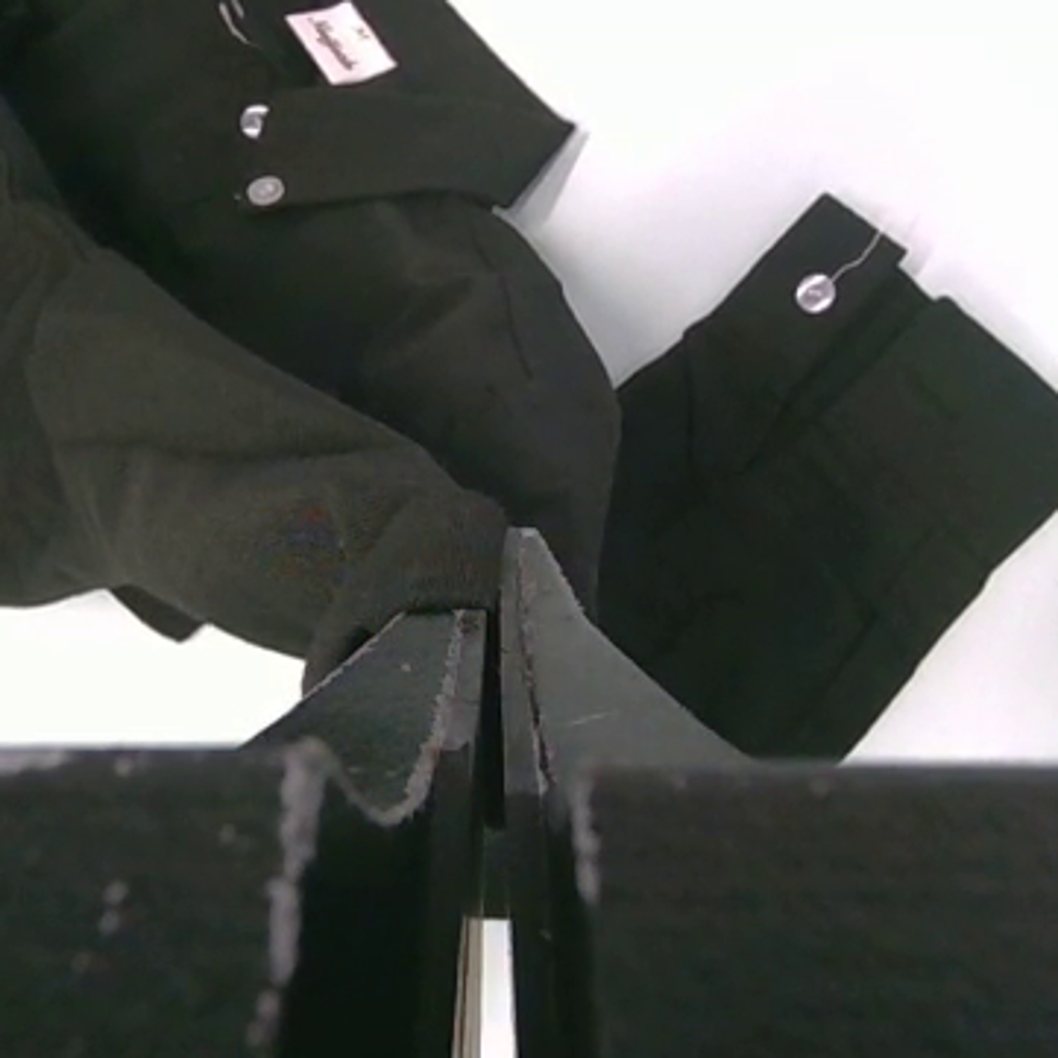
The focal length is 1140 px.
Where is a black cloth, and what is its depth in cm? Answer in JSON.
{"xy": [833, 470], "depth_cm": 32.8}
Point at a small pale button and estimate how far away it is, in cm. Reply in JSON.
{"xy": [816, 294], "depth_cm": 34.0}
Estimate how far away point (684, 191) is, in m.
0.380
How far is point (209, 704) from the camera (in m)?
0.382
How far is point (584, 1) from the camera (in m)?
0.403
